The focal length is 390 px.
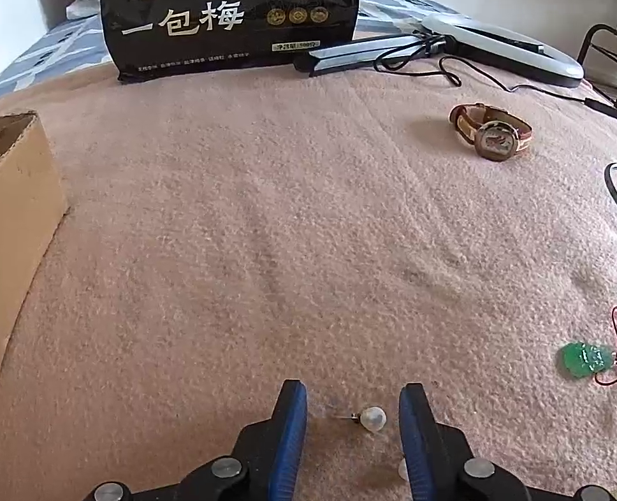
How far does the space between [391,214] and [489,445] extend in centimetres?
12.3

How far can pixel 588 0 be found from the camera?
53.04 inches

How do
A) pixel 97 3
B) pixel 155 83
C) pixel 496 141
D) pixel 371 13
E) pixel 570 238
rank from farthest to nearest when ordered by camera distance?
pixel 97 3
pixel 371 13
pixel 155 83
pixel 496 141
pixel 570 238

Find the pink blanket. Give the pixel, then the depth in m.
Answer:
(285, 249), 0.180 m

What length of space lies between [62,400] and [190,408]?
0.056 m

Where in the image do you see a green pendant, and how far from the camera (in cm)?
(586, 361), 13.6 cm

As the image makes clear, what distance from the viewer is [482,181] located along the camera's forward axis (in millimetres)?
227

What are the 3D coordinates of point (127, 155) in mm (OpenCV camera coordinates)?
(-121, -65, 238)

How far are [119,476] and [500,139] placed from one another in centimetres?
29.0

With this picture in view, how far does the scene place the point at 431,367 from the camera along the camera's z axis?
13.8 centimetres

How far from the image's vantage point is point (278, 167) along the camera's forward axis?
22.6 centimetres

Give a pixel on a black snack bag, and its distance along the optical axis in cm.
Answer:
(234, 0), 30.1 cm

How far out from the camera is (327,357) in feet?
0.464

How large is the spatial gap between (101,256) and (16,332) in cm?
5.8

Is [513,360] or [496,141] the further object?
[496,141]

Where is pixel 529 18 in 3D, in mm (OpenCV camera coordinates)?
(1024, -1183, 1454)

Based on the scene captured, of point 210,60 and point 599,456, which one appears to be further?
point 210,60

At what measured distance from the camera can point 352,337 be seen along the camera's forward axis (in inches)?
5.82

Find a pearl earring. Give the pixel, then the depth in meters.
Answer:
(373, 418), 0.122 meters

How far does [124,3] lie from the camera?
27.7 cm

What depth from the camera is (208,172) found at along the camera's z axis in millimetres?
223
